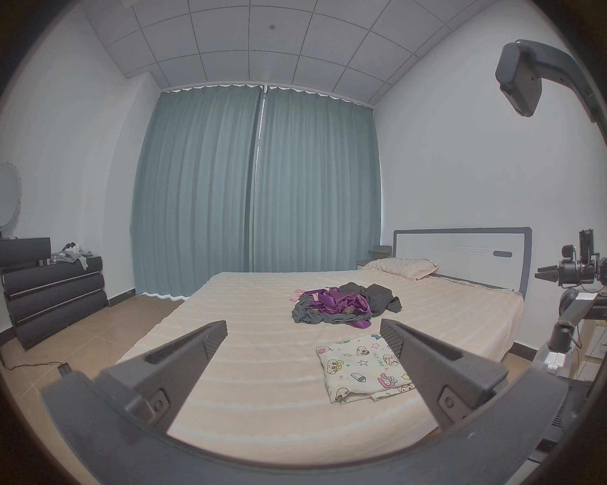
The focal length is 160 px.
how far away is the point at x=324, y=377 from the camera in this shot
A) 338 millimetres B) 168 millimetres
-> A
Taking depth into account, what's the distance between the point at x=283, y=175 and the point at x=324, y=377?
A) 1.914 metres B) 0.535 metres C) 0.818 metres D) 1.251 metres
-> A
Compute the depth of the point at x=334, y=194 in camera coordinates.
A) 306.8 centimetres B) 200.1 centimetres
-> B
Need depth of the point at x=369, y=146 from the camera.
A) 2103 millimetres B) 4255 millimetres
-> A
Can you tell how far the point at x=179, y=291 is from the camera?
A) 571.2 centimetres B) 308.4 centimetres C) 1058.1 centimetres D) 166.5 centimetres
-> D
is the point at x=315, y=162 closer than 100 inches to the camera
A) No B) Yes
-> B
